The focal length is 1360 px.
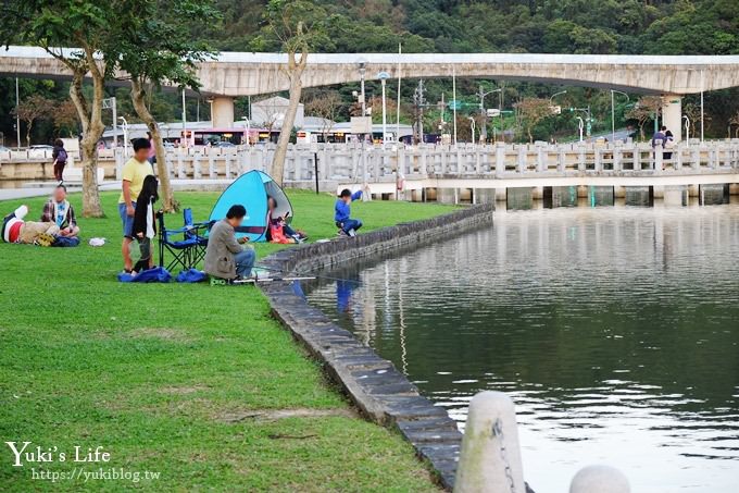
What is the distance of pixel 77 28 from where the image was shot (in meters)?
22.9

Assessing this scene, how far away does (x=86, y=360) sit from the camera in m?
11.4

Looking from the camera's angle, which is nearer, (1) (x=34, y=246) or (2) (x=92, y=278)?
(2) (x=92, y=278)

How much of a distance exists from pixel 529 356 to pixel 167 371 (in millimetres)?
5407

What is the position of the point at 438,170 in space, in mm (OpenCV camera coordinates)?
(2733, -3012, 53750)

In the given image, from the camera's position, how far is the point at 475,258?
2794cm

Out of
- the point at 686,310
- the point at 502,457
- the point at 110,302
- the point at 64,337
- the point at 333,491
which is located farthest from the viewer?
the point at 686,310

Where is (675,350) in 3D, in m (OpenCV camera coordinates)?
(3.54, 1.21, 15.69)

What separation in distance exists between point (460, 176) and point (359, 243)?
1033 inches

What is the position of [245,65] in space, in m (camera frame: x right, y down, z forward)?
(-7.25, -10.51, 79.06)

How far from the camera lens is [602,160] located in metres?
55.9

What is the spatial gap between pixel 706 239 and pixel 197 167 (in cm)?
1994

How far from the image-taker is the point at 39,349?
39.1 ft

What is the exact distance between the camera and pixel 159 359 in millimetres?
11688

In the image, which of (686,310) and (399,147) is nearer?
(686,310)

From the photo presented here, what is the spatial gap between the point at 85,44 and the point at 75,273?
799cm

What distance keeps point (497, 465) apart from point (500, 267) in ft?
66.5

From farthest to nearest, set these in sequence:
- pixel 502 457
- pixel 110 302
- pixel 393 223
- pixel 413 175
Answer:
pixel 413 175, pixel 393 223, pixel 110 302, pixel 502 457

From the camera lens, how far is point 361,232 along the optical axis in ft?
93.8

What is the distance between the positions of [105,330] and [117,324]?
35cm

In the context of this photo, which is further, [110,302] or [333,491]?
[110,302]

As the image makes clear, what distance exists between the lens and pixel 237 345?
41.6ft

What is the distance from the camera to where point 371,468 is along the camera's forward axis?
809cm
